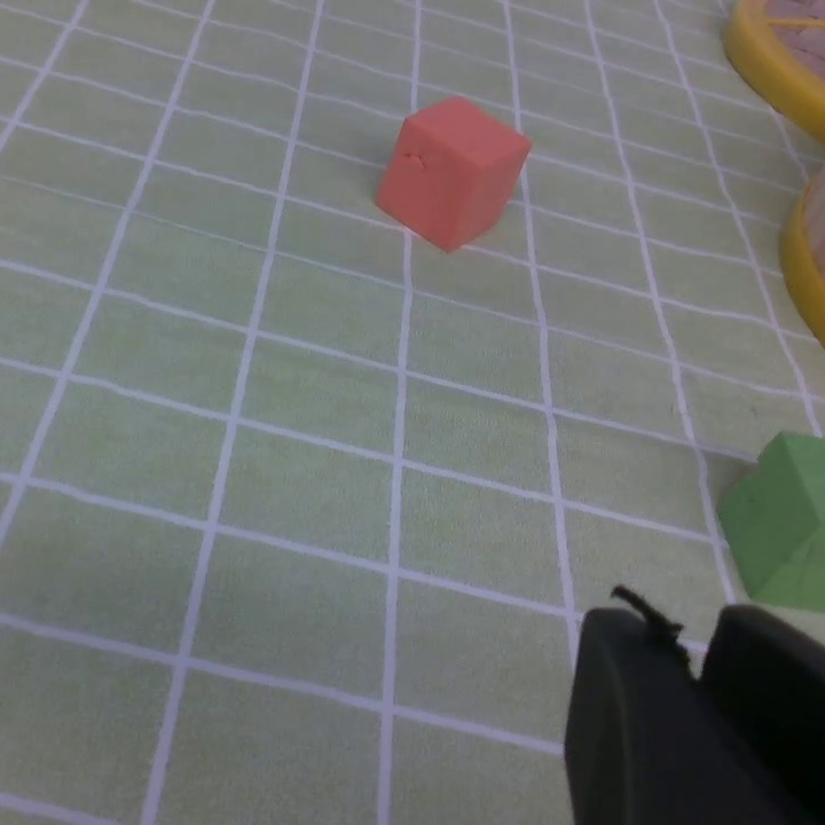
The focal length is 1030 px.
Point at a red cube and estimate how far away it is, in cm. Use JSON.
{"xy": [453, 170], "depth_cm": 35.5}
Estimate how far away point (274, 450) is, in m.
0.282
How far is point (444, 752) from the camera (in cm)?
23.1
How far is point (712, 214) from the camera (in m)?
0.439
